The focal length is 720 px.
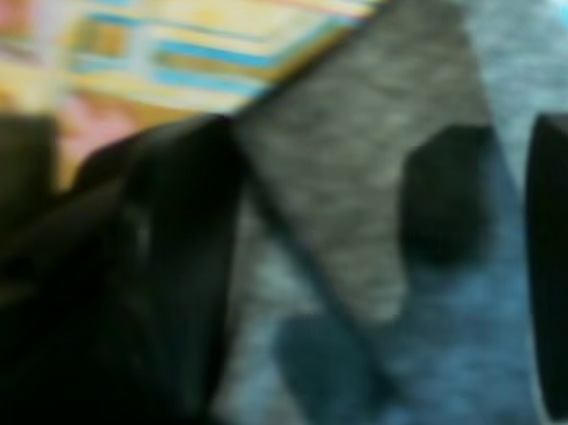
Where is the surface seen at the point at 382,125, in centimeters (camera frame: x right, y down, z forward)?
(1.8, -1.5, 12.6)

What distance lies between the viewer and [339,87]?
128 millimetres

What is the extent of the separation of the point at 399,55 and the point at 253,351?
59mm

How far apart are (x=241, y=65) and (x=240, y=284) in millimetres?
38

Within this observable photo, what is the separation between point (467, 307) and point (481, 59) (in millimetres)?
47

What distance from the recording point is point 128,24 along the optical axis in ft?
0.402

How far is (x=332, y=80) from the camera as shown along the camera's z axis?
0.128m

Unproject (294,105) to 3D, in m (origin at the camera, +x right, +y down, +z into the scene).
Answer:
(0.002, -0.019, 0.126)

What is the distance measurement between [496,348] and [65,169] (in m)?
0.076

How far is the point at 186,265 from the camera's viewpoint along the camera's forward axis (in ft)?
0.318

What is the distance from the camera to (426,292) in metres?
0.120

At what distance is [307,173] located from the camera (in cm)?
12.4

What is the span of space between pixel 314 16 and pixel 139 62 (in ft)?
0.104

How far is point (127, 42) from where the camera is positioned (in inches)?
4.81

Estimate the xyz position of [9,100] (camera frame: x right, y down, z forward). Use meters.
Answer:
(-0.041, -0.017, 0.117)

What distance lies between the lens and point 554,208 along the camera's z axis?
9.2 cm

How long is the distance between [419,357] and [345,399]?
14 mm

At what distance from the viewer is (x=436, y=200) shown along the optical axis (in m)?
0.123
